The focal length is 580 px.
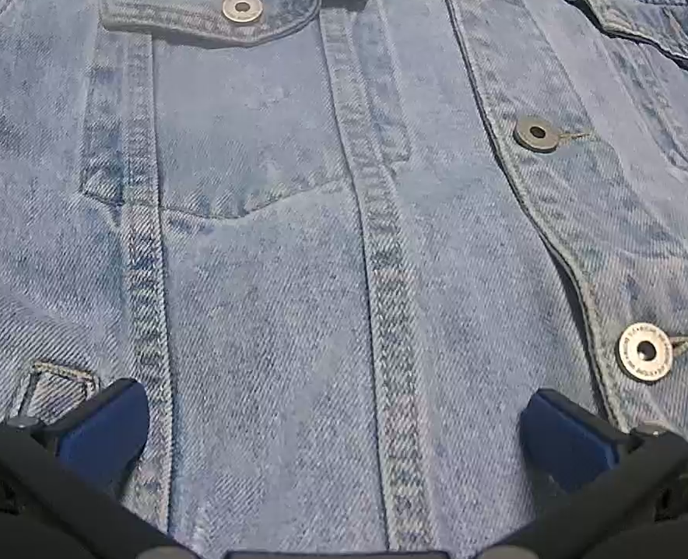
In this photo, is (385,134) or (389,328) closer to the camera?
(389,328)

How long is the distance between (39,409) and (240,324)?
59 millimetres

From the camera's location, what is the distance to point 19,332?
0.476 feet

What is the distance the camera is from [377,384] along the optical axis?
0.147m

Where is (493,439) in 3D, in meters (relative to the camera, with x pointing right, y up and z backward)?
(0.037, -0.040, -0.139)

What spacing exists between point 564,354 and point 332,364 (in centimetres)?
6.5

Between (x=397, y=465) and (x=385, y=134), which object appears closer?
(x=397, y=465)

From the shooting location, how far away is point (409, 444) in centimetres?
13.8

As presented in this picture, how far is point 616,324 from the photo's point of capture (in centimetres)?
16.0

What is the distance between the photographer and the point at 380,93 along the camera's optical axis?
226 mm

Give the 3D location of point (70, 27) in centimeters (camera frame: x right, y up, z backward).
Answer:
(-12.1, 11.0, -22.0)

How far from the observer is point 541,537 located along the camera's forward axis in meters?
0.068

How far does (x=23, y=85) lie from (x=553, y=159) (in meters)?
0.212

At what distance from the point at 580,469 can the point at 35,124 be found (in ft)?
0.694

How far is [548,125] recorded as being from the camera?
8.81 inches

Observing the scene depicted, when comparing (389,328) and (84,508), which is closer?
(84,508)

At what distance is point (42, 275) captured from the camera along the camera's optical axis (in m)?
0.160
